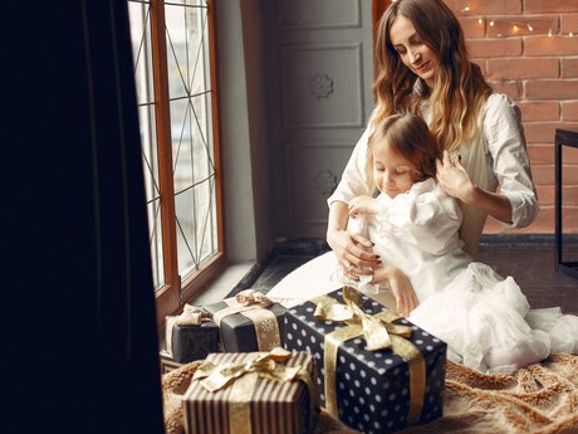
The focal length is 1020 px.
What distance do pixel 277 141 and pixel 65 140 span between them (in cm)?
343

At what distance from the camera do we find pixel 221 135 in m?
4.42

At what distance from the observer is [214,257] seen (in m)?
4.35

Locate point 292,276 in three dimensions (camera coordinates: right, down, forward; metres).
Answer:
(0.01, 0.19, 3.29)

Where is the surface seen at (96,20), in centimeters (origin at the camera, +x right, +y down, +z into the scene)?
(-27, -27, 141)

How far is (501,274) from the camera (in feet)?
13.8

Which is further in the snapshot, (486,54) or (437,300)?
(486,54)

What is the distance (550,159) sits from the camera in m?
4.81

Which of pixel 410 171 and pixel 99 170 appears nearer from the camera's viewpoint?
pixel 99 170

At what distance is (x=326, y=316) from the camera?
252cm

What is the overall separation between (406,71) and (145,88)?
2.90 feet

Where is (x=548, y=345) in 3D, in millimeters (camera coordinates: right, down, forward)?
(732, 362, 2840)

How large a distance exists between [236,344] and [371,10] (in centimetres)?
234

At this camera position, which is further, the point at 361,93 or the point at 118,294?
the point at 361,93

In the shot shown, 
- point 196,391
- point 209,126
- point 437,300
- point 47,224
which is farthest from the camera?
point 209,126

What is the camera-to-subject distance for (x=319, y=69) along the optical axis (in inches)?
186

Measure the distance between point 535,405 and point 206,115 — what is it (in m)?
2.21

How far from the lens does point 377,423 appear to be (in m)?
2.30

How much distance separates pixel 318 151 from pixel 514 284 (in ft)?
6.62

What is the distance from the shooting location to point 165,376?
2601 millimetres

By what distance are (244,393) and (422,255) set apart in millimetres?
965

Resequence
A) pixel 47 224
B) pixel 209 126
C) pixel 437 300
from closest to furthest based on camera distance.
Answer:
pixel 47 224, pixel 437 300, pixel 209 126

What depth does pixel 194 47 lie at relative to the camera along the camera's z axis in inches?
161
